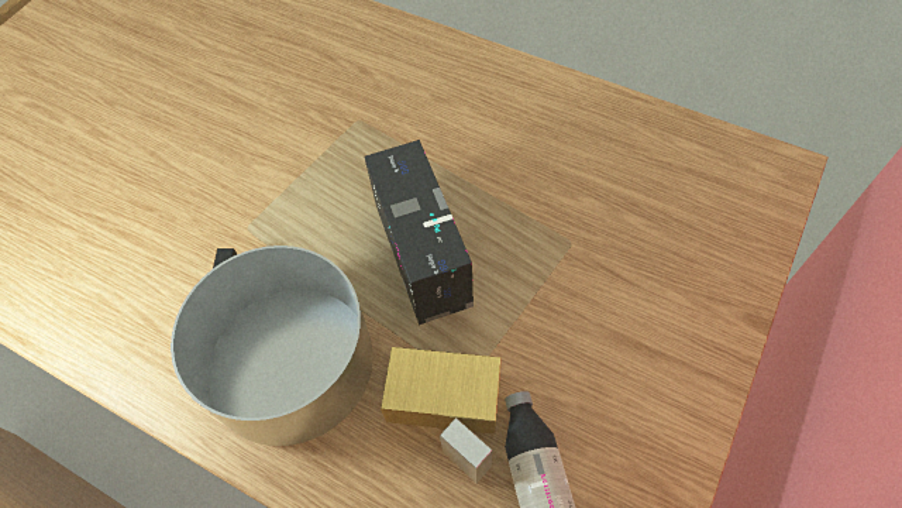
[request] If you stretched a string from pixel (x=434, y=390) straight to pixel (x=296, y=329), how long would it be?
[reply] Approximately 21.2cm
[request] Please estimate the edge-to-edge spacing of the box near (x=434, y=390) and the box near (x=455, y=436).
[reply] Approximately 0.7cm
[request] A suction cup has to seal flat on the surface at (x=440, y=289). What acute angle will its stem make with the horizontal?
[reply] Approximately 0 degrees
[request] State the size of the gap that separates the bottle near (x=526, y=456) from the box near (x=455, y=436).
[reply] Approximately 1.8cm
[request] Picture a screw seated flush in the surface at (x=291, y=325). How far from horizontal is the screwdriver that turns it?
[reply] Approximately 90 degrees
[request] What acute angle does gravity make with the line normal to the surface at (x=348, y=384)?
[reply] Approximately 89 degrees
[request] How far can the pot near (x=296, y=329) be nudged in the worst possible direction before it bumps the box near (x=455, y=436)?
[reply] Approximately 11.8cm
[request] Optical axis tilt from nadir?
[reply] Approximately 30 degrees
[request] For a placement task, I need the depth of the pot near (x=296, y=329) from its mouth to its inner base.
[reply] Approximately 10.5cm
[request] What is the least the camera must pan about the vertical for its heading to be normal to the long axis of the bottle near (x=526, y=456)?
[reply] Approximately 78 degrees
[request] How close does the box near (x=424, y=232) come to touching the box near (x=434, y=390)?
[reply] Approximately 5.2cm
